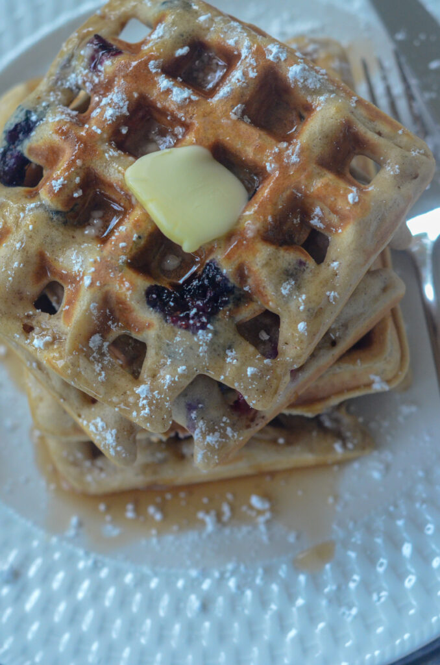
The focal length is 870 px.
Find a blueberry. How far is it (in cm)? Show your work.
Position in the image: (193, 299)
Endpoints: (152, 308), (232, 285)
Size in the image = sqrt((232 - 152)**2 + (308 - 285)**2) = 83 px
Actual size ~ 2.2 cm
Distance = focal length * actual size / size in the image = 870 * 2.2 / 83 = 23.1 cm
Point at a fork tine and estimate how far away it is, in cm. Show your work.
Position in the image: (411, 100)
Endpoints: (394, 50), (423, 138)
Size in the image = sqrt((423 - 394)**2 + (138 - 50)**2) = 93 px
Actual size ~ 3.3 cm
Distance = focal length * actual size / size in the image = 870 * 3.3 / 93 = 30.9 cm
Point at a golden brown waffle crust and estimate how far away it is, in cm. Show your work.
Position in the image: (179, 454)
Endpoints: (48, 451), (370, 449)
Size in the image = sqrt((370 - 48)**2 + (451 - 449)**2) = 322 px
Actual size ~ 10.8 cm
Distance = focal length * actual size / size in the image = 870 * 10.8 / 322 = 29.2 cm
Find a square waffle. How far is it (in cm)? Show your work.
Position in the image: (222, 408)
Endpoints: (89, 438), (403, 291)
Size in the image = sqrt((403 - 89)**2 + (438 - 291)**2) = 347 px
Actual size ~ 9.7 cm
Distance = focal length * actual size / size in the image = 870 * 9.7 / 347 = 24.3 cm
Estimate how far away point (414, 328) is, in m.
0.30
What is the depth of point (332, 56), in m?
0.31
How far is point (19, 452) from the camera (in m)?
0.31
